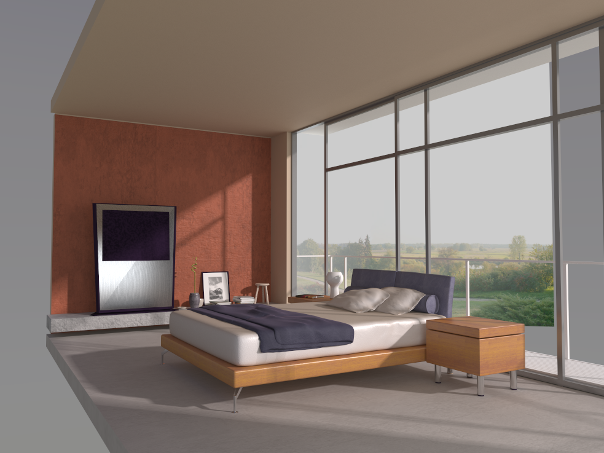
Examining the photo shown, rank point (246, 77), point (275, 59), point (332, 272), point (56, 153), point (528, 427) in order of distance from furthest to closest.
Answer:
point (56, 153) → point (332, 272) → point (246, 77) → point (275, 59) → point (528, 427)

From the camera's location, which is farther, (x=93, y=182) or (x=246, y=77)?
(x=93, y=182)

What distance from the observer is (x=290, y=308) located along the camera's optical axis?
5.90 metres

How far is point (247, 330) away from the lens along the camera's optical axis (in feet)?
14.4

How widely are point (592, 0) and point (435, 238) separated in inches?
842

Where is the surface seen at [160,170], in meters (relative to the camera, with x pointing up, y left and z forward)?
(0.88, 2.24, 8.61)

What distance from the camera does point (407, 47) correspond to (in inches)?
206

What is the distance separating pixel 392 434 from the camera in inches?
142

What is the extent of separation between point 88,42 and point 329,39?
2.26 metres

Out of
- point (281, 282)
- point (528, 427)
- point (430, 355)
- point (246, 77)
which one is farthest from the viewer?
point (281, 282)

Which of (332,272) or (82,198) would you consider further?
(82,198)

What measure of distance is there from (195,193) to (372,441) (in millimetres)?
6157

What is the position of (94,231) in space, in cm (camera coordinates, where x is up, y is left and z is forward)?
(-7, 293, 772)

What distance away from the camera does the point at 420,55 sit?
5480 mm

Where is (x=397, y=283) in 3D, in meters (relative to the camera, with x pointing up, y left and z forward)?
(-0.64, -1.07, 6.07)

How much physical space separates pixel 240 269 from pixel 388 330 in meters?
4.73

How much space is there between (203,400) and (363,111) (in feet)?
15.1

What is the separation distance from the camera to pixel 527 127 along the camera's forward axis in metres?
5.20

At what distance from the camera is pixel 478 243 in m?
24.8

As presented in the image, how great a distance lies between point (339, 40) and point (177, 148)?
14.4 ft

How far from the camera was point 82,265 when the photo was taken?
7993mm

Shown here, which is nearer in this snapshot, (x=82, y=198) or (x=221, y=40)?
(x=221, y=40)

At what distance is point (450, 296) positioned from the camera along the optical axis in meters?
5.40
